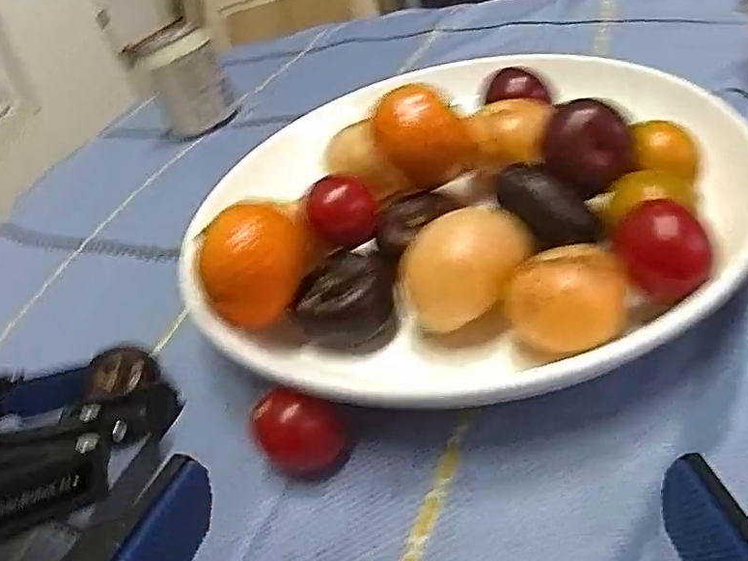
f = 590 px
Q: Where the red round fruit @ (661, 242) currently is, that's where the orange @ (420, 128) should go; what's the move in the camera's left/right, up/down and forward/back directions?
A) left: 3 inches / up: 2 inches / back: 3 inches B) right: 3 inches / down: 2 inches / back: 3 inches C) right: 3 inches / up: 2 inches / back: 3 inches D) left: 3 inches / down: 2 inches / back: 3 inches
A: B
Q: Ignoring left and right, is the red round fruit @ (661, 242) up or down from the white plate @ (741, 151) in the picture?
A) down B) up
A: A
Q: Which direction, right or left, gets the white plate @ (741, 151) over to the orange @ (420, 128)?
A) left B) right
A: A
